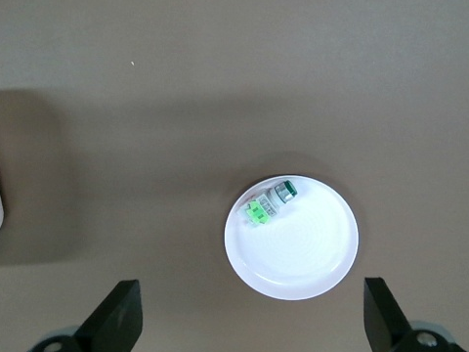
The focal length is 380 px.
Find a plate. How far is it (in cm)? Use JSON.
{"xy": [300, 254], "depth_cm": 54.0}
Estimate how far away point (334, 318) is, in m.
0.561
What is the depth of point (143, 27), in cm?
49.0
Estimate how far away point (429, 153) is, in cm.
50.5
